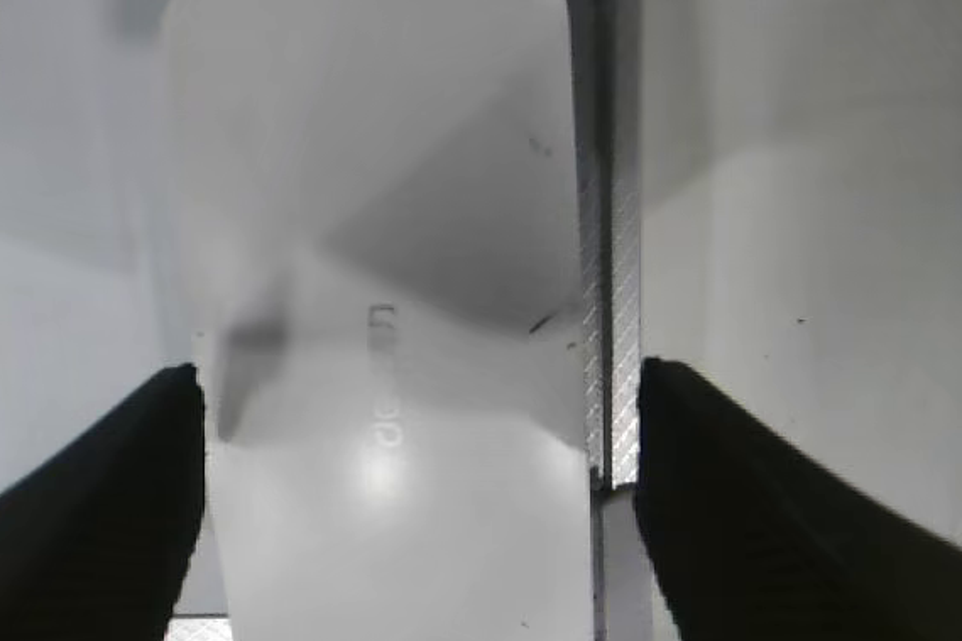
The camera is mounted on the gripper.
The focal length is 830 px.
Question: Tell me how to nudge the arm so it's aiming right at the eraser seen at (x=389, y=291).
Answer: left 4 millimeters and up 15 millimeters

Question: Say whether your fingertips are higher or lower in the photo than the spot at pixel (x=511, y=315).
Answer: lower

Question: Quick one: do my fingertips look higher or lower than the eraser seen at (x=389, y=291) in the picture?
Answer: lower

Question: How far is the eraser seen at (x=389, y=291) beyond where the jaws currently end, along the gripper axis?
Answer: approx. 10 millimeters

